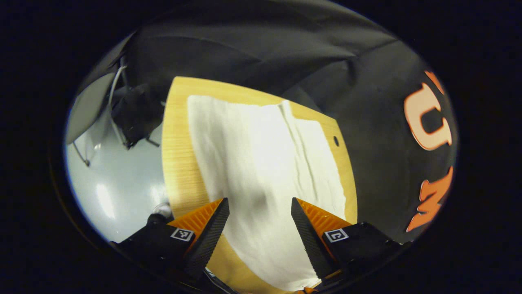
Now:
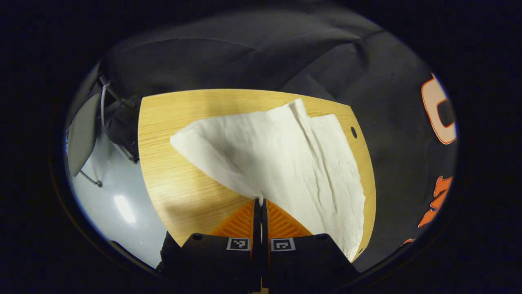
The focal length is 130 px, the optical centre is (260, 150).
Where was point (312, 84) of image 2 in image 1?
[304, 97]
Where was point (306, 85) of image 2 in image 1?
[298, 98]
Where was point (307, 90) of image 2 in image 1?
[298, 102]
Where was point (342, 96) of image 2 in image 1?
[329, 111]
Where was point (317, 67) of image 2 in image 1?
[311, 82]
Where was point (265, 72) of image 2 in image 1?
[263, 82]
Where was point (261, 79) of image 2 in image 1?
[258, 89]
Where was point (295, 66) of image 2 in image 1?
[291, 80]
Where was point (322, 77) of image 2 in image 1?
[314, 92]
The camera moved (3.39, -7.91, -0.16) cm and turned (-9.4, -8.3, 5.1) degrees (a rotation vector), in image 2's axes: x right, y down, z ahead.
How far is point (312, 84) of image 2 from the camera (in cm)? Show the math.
Same point in image 1: (304, 97)
Lens distortion: too large to triangulate
Depth ~ 55.7 cm
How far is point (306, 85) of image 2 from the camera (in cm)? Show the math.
Same point in image 1: (298, 98)
Lens distortion: too large to triangulate
Depth ~ 58.4 cm
